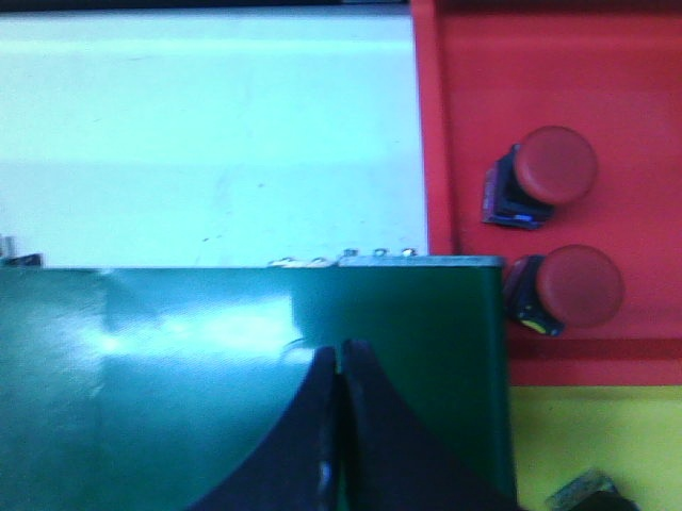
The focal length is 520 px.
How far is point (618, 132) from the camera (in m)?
0.327
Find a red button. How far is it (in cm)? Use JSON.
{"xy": [555, 162], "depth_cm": 24.7}
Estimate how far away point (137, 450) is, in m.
0.233
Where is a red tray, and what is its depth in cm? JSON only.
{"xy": [513, 68], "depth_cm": 33.5}
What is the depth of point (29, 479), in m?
0.231
